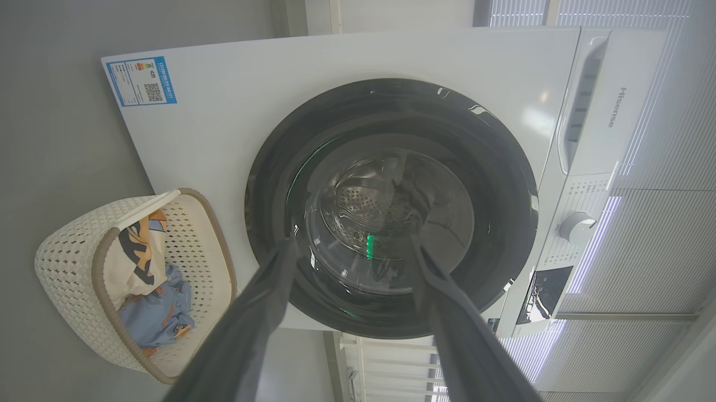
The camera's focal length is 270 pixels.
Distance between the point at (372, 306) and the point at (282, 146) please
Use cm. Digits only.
35.0
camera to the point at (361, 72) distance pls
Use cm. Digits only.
37.9
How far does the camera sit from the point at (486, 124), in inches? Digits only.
14.8
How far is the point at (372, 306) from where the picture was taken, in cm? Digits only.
54.9
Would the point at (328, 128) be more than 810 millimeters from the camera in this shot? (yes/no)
no
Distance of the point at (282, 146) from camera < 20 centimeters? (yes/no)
no
